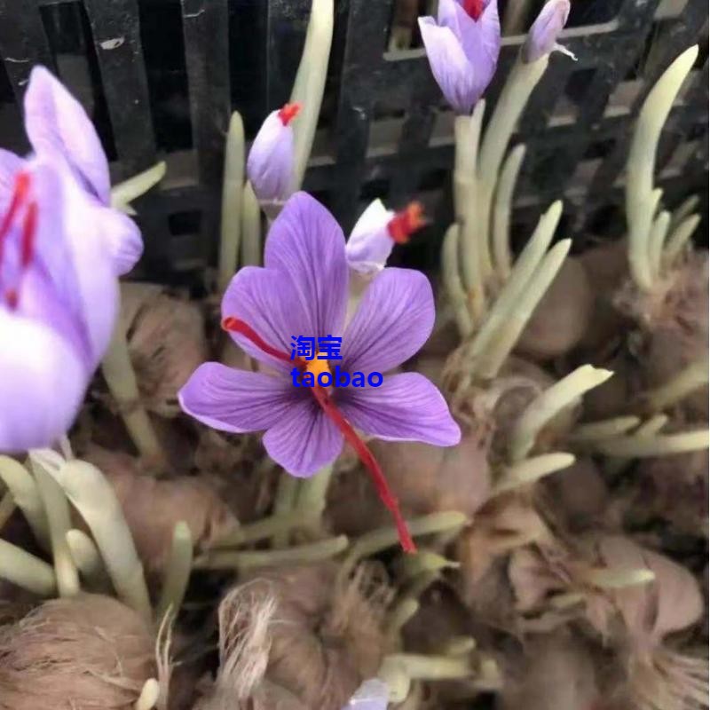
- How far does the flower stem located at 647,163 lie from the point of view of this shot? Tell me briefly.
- I'd say 42.0 cm.
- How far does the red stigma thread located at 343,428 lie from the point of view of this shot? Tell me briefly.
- I'd say 32.2 cm.
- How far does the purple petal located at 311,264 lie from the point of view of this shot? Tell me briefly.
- I'd say 32.4 cm.
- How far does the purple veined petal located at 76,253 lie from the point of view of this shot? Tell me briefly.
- I'd say 25.9 cm.
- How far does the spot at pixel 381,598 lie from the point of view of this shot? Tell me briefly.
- I'd say 41.6 cm.
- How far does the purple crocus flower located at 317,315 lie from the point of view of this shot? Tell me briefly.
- I'd say 33.2 cm.
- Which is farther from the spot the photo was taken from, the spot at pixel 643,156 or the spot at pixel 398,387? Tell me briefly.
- The spot at pixel 643,156 lies farther out.
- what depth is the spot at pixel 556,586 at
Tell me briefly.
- Maybe 42.4 cm.
